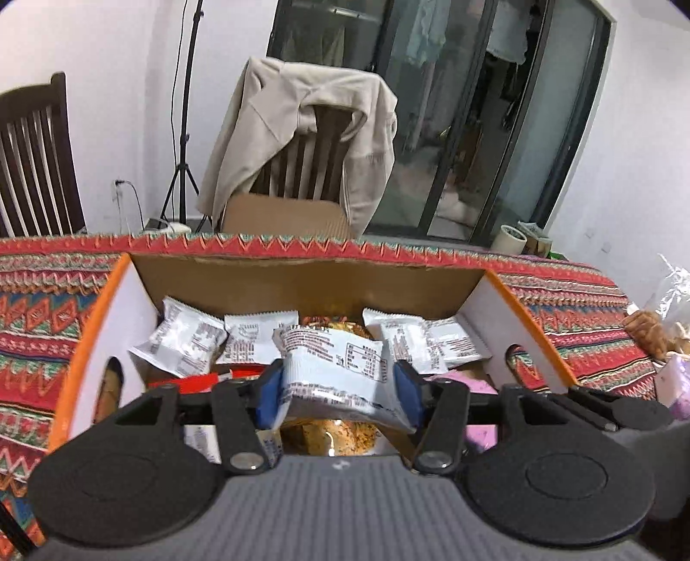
1. More than 100 inches between the camera and the surface at x=437, y=143? Answer in JSON.
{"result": false}
2. The surface at x=275, y=196 is how far from the surface at x=179, y=159? I need it in inches. Answer in JSON.
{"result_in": 28.8}
3. In three-dimensional space, how far apart are the surface at x=437, y=143 and the surface at x=501, y=102? I need it in inches. Answer in JSON.
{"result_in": 55.1}
4. Give me the depth of the surface at x=179, y=159. I need it in inches. Answer in JSON.
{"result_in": 52.0}
5. Could you tell me how far apart the surface at x=160, y=373 and the surface at x=280, y=197 really are? I need it in inches. Answer in JSON.
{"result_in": 34.8}
6. Which is further into the scene, the surface at x=501, y=102 or the surface at x=382, y=174? Answer in JSON.
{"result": "surface at x=501, y=102"}
